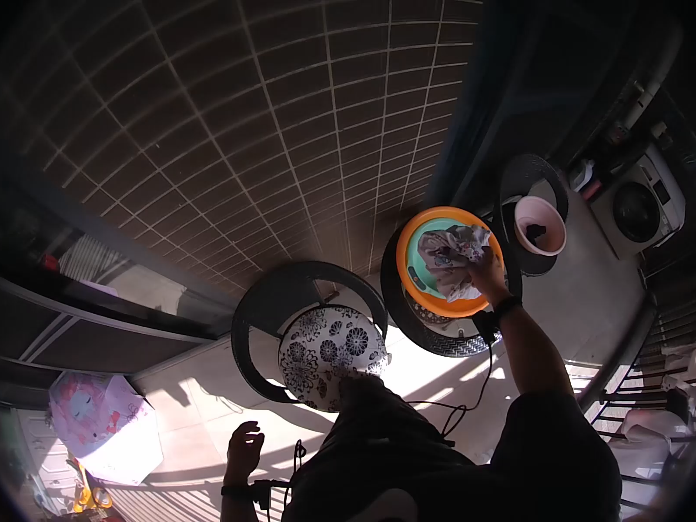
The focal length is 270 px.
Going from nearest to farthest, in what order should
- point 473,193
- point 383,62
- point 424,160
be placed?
point 383,62
point 424,160
point 473,193

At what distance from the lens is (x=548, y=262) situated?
1125 millimetres

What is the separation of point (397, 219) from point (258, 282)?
52.9cm

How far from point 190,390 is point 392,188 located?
5.107 feet

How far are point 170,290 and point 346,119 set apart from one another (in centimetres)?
149.4

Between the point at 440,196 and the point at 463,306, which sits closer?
the point at 463,306

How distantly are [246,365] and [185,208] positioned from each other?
1.960ft

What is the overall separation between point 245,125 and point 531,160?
130.2 cm

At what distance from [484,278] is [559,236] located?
2.970 ft

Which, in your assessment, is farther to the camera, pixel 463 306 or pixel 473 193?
pixel 473 193

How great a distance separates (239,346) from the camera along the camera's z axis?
781 mm

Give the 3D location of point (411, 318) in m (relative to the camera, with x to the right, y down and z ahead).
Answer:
(0.209, 0.187, 0.840)

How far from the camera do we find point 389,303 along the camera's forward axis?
0.880 metres

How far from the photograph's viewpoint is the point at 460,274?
58.1 cm

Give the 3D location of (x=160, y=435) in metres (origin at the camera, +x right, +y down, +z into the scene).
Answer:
(-1.211, 1.133, 1.114)

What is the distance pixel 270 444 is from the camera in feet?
3.622

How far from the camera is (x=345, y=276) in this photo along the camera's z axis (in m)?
0.855

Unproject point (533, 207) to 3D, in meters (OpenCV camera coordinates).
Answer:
(0.881, -0.253, 1.023)

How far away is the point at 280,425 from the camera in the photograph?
1.169m

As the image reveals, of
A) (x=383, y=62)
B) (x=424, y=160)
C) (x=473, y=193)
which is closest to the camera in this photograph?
(x=383, y=62)

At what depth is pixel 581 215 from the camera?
1483 millimetres

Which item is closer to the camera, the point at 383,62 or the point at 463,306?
the point at 383,62

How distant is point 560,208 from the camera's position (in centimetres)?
99.9
